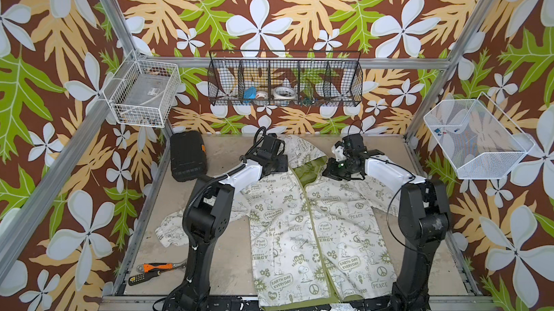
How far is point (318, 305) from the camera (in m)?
0.771
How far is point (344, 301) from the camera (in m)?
0.767
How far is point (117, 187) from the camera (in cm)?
85.7
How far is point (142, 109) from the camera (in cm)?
77.3
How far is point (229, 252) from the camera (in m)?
0.869
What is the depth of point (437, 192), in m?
0.547
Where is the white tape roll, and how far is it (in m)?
(280, 92), 1.007 m
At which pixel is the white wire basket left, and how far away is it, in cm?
(142, 91), 87.3 cm
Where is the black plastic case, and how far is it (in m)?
(187, 149), 1.106 m
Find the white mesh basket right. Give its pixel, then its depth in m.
(466, 129), 0.892 m
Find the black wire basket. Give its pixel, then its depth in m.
(302, 78), 0.995 m
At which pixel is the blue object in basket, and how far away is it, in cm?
(250, 93), 94.0 cm
